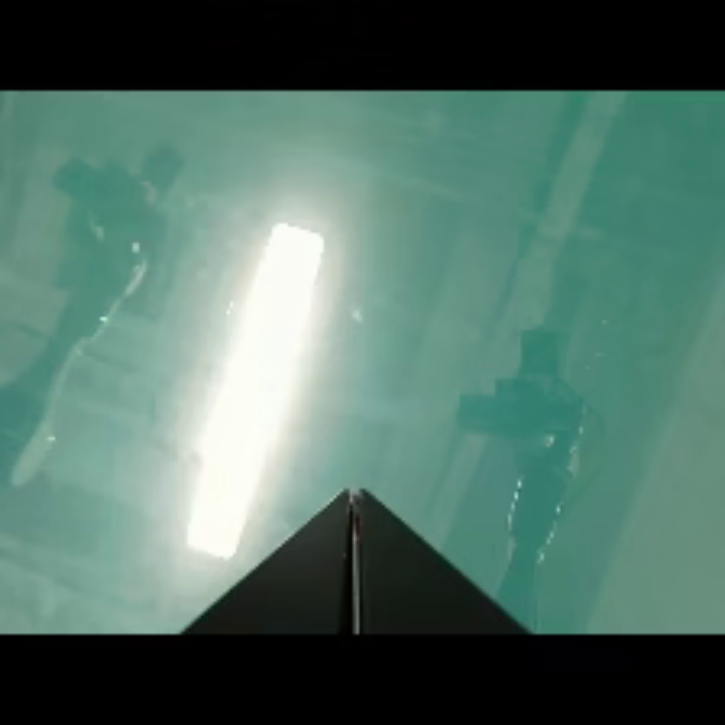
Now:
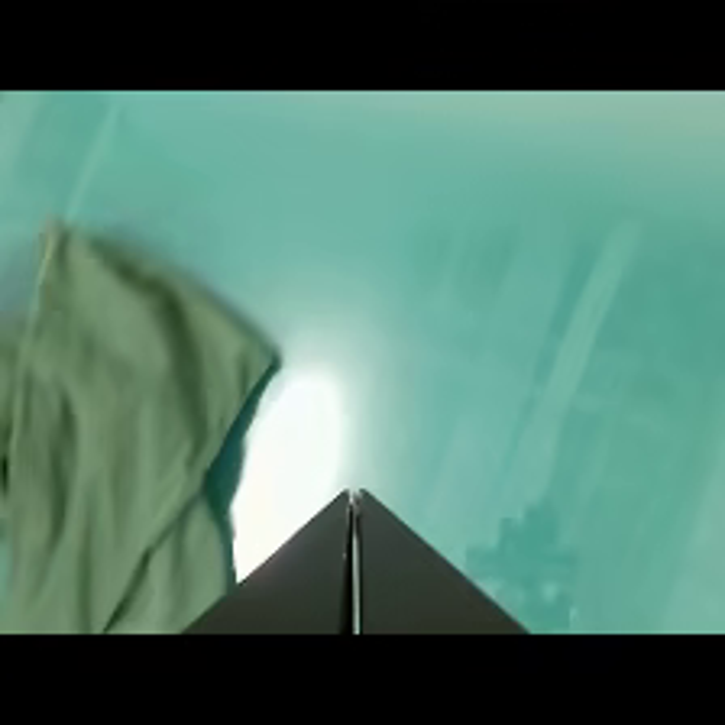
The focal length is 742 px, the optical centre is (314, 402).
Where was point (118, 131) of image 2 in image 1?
out of view
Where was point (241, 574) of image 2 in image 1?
[187, 478]
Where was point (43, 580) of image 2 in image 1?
out of view
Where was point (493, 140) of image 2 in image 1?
out of view
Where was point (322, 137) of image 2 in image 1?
out of view
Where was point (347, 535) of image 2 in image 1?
on the gripper
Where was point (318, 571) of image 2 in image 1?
on the gripper
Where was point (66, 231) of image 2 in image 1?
out of view
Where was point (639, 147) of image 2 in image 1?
out of view
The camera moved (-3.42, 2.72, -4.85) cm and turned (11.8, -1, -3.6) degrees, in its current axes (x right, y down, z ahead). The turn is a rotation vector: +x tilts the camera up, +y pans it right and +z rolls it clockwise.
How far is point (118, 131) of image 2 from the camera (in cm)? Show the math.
Match in image 1: out of view, so can't triangulate
Depth ≈ 66.5 cm
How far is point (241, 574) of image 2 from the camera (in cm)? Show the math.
Match in image 1: (187, 478)
Lens distortion: small
Corrected for the turn = (187, 478) rotated by (-11.8, 1, 3.6) degrees = (186, 629)
Shift in x = 186 − 241 = -55 px
Pixels from centre = 186 − 314 = -128 px
Depth = (focal length × move right − pixels from centre × move ahead) ÷ shift = (742 × (-3.42) − (-128) × (-4.85)) ÷ (-55) = (-2537.64 − 620.8) ÷ (-55) = -3158.44 ÷ (-55) = 57.4 cm
